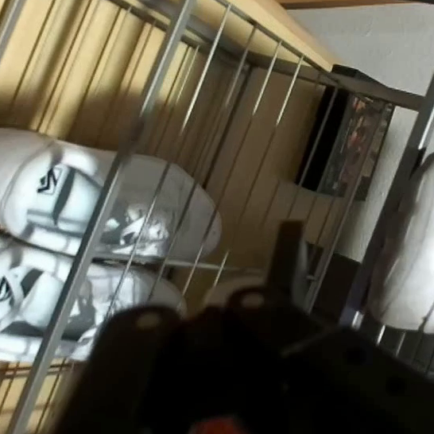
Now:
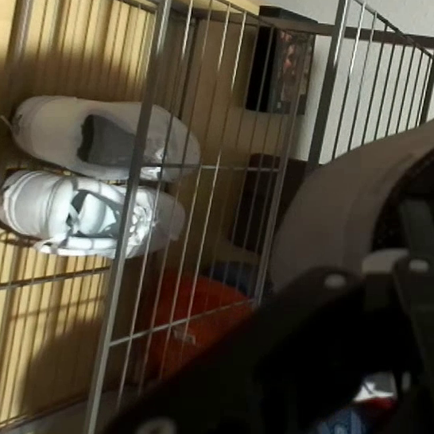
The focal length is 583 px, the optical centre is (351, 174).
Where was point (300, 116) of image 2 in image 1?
[359, 202]
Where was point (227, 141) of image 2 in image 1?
[271, 223]
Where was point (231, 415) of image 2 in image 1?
on the gripper
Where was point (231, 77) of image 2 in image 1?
[289, 145]
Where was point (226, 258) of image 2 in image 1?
hidden
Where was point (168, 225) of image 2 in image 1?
hidden
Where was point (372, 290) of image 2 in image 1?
on the gripper
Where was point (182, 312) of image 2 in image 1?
out of view
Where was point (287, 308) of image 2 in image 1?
on the gripper
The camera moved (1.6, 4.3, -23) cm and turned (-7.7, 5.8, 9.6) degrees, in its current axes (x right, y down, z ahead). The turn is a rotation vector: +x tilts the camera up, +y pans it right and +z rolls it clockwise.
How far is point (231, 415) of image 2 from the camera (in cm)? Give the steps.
In image 1: it moves with the camera, so can't triangulate
Depth by eye ~ 8.6 cm
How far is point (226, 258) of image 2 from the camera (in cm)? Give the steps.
In image 1: hidden, so can't triangulate
Depth by eye ~ 116.8 cm
